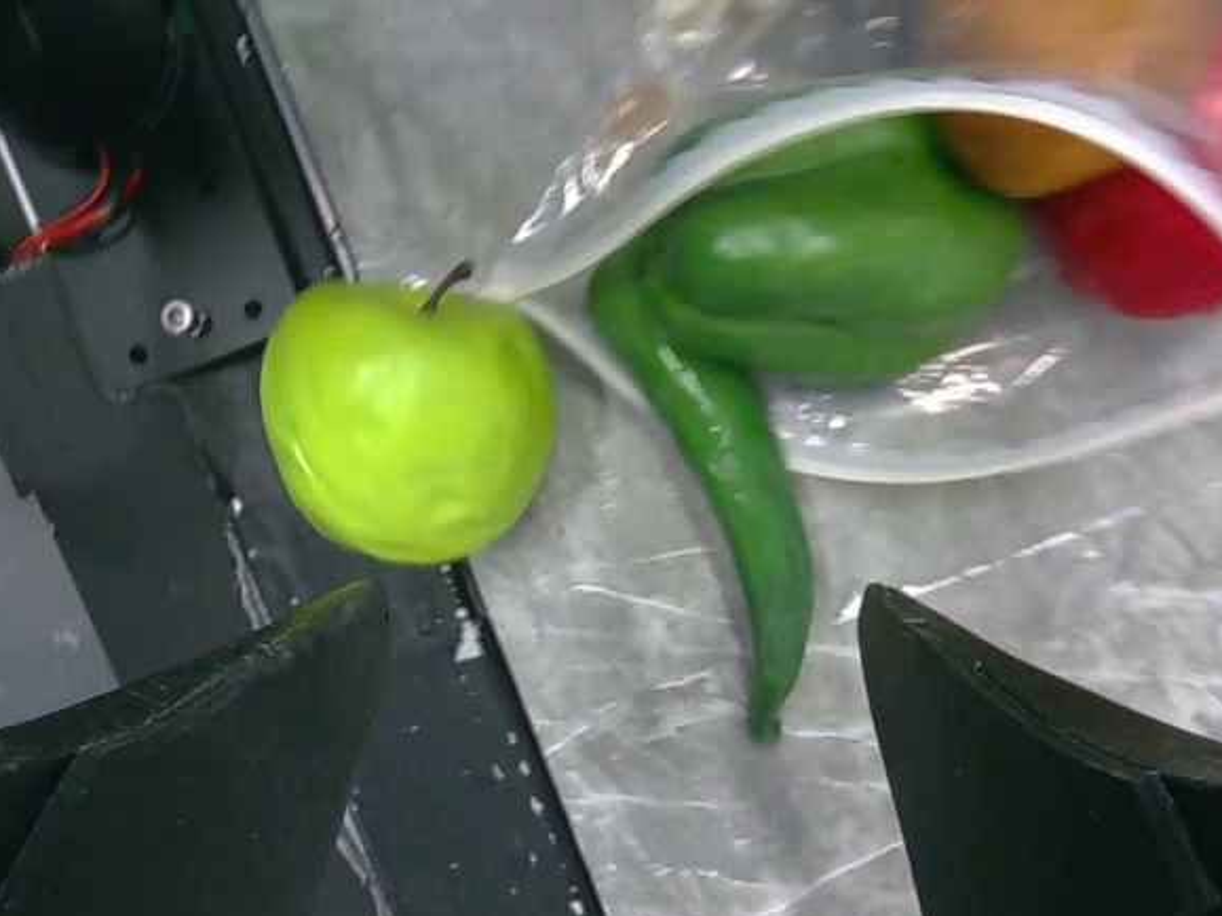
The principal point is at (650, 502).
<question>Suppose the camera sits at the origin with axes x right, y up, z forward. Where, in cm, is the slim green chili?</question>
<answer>(2.4, 0.8, 23.9)</answer>
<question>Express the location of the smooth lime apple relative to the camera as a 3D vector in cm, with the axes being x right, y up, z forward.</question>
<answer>(-5.9, 2.1, 20.3)</answer>
